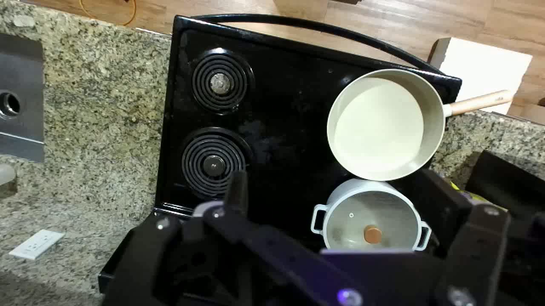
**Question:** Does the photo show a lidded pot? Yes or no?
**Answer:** yes

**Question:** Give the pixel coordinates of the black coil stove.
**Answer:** (x=289, y=94)

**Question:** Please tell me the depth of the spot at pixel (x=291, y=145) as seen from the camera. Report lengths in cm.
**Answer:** 73.4

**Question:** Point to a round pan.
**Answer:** (x=379, y=123)

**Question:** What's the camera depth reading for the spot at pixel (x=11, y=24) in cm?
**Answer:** 71.7

